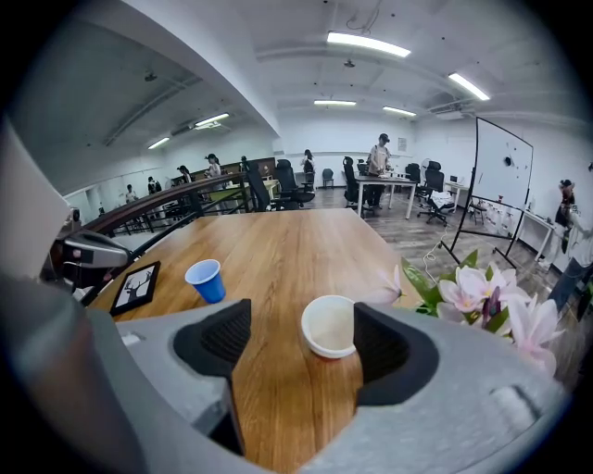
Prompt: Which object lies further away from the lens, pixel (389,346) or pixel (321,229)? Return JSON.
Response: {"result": "pixel (321,229)"}

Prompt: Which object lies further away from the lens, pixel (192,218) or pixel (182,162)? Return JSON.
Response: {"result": "pixel (182,162)"}

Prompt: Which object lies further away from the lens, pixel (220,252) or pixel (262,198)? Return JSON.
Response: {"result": "pixel (262,198)"}

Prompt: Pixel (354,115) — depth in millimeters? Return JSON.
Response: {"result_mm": 4202}

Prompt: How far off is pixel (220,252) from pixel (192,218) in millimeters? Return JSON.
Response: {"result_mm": 748}

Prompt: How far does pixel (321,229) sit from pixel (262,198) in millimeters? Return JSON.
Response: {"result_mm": 1460}

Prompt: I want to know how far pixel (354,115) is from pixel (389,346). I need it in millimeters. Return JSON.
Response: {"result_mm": 6476}

